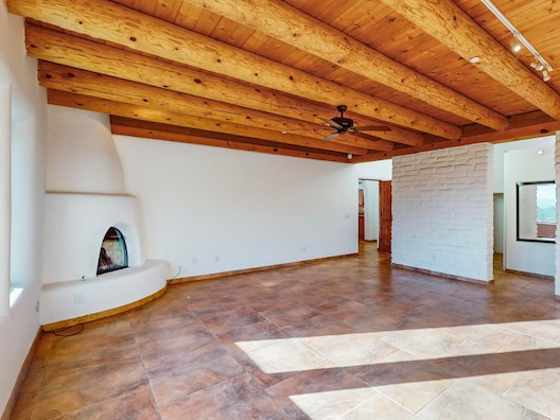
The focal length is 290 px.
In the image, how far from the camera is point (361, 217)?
10621 mm

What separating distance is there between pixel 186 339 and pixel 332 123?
2911 mm

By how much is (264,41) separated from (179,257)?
150 inches

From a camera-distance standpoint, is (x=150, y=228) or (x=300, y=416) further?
(x=150, y=228)

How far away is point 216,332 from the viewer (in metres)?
3.19

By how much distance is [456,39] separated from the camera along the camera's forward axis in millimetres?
2076

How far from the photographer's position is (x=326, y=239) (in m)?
7.19

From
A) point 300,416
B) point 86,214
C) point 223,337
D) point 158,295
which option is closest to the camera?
point 300,416

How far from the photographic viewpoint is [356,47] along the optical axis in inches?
96.9

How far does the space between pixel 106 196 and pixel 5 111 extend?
1983mm

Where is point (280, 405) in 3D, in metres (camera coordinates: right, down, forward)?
(0.01, 1.33, 2.00)

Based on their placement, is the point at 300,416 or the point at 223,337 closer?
the point at 300,416

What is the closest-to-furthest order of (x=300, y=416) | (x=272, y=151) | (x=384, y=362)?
(x=300, y=416)
(x=384, y=362)
(x=272, y=151)

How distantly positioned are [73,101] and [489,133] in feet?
20.3

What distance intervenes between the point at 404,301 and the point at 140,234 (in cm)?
394

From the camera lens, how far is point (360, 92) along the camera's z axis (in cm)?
359

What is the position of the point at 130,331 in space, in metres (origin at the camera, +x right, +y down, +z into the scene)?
(-1.59, 1.30, 3.25)

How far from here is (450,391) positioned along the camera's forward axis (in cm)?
206

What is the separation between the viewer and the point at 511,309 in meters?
3.65

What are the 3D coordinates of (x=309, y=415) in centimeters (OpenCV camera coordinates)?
(19, 132, 189)

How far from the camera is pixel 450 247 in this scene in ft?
17.4

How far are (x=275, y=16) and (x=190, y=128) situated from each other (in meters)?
3.53

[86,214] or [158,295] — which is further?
[158,295]
